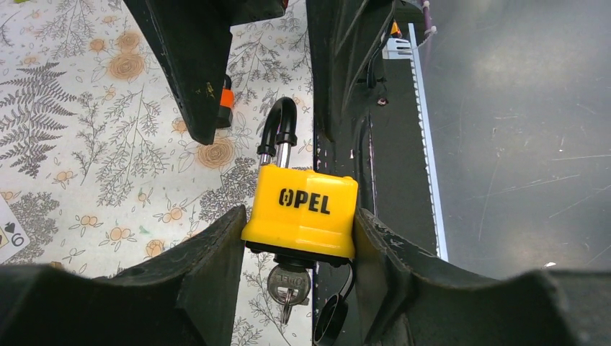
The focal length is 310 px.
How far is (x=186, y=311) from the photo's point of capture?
71mm

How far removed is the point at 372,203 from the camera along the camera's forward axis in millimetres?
321

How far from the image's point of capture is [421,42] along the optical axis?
15.85 inches

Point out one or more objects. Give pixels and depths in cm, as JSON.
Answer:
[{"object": "key", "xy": [289, 282], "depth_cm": 13.3}]

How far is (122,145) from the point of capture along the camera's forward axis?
343 mm

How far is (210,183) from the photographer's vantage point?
328mm

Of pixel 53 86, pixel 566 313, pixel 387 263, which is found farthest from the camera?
pixel 53 86

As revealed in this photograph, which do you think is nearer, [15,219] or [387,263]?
[387,263]

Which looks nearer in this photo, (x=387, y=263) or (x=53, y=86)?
(x=387, y=263)

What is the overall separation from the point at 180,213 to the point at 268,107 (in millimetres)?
154

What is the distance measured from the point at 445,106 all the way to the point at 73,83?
1.478 ft

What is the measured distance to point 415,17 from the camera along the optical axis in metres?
0.42

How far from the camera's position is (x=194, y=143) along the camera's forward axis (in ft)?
1.13

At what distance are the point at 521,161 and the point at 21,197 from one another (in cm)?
53.7

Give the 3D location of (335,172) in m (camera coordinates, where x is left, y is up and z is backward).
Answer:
(-0.031, 0.004, -0.334)

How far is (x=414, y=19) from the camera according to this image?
0.42 metres

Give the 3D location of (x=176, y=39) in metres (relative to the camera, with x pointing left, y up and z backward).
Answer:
(0.062, 0.065, -0.147)

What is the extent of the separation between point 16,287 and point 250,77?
1.226 feet
